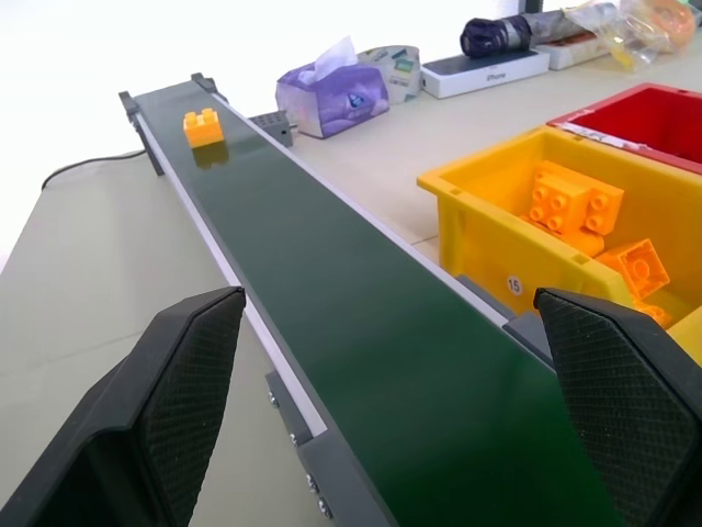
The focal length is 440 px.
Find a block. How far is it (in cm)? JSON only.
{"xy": [203, 129], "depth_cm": 38.6}
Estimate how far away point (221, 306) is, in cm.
8.9
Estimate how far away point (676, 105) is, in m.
0.34
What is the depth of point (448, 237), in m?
0.28
